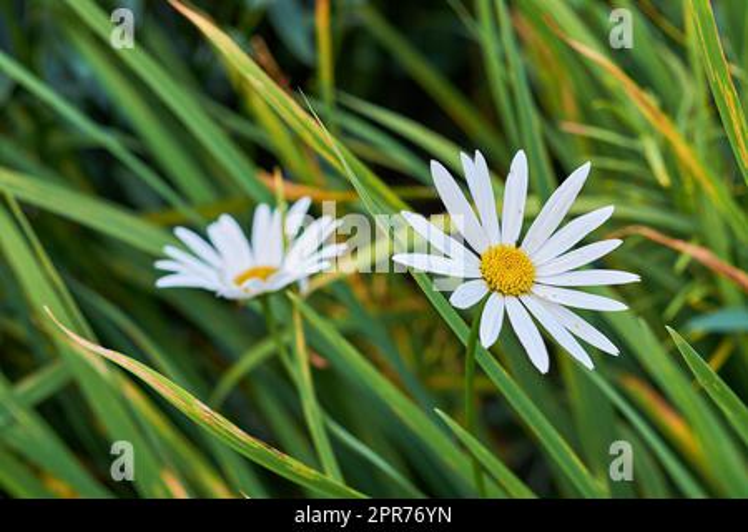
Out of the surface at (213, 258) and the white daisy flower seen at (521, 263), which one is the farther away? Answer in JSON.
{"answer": "surface at (213, 258)"}
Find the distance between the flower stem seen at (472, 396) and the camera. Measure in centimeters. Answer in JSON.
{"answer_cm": 36.4}
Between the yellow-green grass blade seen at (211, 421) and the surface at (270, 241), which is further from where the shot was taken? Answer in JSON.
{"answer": "surface at (270, 241)"}
